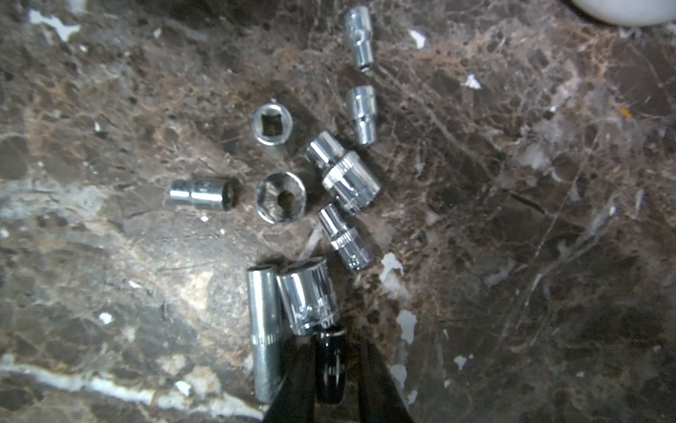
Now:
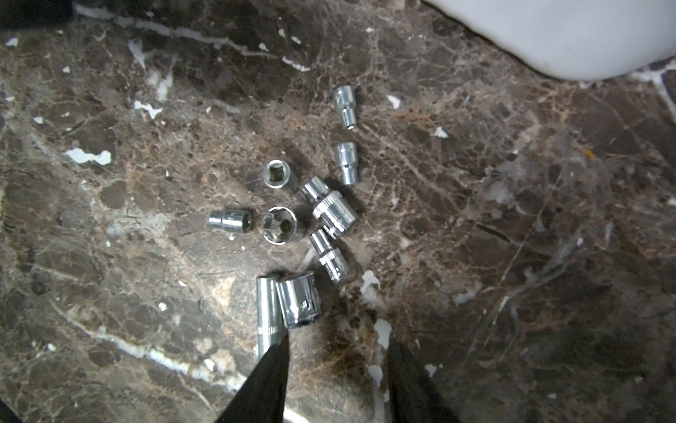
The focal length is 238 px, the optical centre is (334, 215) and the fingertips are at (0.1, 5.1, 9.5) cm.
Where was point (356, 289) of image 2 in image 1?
[374, 277]
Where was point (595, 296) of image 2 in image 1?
[623, 268]
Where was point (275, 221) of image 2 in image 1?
[272, 192]
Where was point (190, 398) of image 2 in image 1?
out of view
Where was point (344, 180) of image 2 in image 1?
[361, 138]
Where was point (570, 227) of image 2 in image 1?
[604, 195]
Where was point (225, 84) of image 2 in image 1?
out of view
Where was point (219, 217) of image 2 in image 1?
[186, 189]
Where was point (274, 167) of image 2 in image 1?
[268, 115]
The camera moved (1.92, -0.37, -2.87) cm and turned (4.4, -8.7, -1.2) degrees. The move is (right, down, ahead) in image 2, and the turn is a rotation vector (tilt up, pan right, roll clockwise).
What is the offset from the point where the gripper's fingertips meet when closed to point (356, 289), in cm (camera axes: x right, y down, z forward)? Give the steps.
Same point in image 1: (374, 277)
Lens distortion: small
Without the rotation = (374, 277) rotated by (-4.4, 8.7, 1.2) degrees = (412, 301)
Disparity in x = 412 - 356 = 56 px
Pixels from centre = 412 - 334 = 78 px
Depth = (focal length * move right - pixels from centre * move ahead) / disparity = (238 * 1.92 - 78 * (-2.87)) / 56 = (456.96 - (-223.86)) / 56 = 680.82 / 56 = 12.2 cm
Right of the camera ~ 1.1 cm
Down from the camera ~ 3.5 cm
Offset = (right, down, depth) - fingertips = (1.1, 3.5, 12.2) - (0.1, 5.1, 9.5) = (1.0, -1.6, 2.7) cm
Would the fingertips close on that exact spot? no
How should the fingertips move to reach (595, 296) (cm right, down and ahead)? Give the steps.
Same point in image 1: (623, 268)
Lens distortion: small
Without the rotation = (623, 268) rotated by (-4.4, 8.7, 1.2) degrees = (742, 312)
Disparity in x = 742 - 595 = 147 px
Pixels from centre = 742 - 334 = 408 px
Depth = (focal length * move right - pixels from centre * move ahead) / disparity = (238 * 1.92 - 408 * (-2.87)) / 147 = (456.96 - (-1170.96)) / 147 = 1627.92 / 147 = 11.1 cm
Right of the camera ~ 12.2 cm
Down from the camera ~ 3.5 cm
Offset = (right, down, depth) - fingertips = (12.2, 3.5, 11.1) - (0.1, 5.1, 9.5) = (12.1, -1.6, 1.6) cm
Would the fingertips close on that exact spot? no
